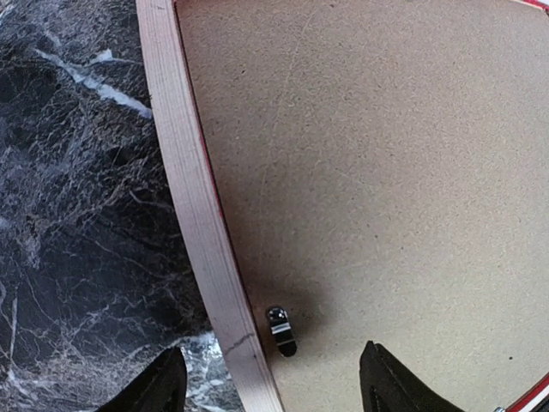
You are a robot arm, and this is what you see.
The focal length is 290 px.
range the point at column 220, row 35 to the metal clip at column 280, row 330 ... 0.134 m
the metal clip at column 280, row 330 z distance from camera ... 0.123 m
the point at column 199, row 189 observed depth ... 0.107 m
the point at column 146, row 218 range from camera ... 0.118 m
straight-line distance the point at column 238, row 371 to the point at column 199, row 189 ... 0.076 m
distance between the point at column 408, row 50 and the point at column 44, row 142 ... 0.185 m
